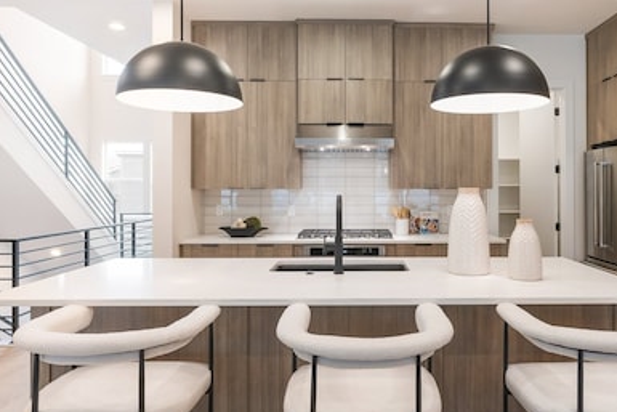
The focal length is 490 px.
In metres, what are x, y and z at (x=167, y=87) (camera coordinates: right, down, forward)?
(-0.58, -0.50, 2.16)

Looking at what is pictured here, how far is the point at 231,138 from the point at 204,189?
0.65m

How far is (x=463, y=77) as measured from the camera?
6.83ft

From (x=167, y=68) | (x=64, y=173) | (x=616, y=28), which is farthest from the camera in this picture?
(x=64, y=173)

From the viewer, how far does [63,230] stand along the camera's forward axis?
703 centimetres

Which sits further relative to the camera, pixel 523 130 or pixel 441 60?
pixel 523 130

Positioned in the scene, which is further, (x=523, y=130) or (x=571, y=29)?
(x=523, y=130)

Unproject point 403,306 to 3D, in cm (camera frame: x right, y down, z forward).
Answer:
(43, 45, 220)

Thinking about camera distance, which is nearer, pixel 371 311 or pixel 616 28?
pixel 371 311

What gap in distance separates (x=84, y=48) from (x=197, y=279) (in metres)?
8.32

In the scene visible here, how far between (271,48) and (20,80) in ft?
12.7

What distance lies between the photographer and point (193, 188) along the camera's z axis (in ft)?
15.4

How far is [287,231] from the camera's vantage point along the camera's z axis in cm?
494

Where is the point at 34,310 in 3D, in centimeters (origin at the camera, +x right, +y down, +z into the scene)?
(-123, 47, 246)

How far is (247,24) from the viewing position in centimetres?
453

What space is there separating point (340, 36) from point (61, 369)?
130 inches

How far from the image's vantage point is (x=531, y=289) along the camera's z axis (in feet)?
6.46

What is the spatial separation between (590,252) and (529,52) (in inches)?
81.0

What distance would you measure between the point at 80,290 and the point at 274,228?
9.33 ft

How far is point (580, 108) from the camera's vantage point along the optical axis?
4584 mm

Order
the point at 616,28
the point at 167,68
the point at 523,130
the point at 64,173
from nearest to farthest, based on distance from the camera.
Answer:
the point at 167,68 < the point at 616,28 < the point at 523,130 < the point at 64,173

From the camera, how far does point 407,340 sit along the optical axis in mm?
1466

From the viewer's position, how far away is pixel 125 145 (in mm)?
9500
